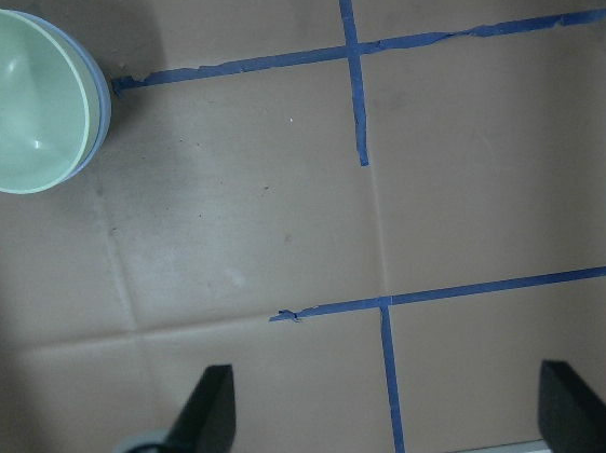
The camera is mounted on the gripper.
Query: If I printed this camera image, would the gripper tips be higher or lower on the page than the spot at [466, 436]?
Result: higher
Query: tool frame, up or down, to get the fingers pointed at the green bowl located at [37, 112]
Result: up
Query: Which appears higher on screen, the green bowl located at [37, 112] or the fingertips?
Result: the green bowl located at [37, 112]
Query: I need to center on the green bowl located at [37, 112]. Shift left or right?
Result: left
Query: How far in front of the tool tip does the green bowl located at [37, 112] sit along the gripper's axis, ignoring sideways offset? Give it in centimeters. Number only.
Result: 27.6
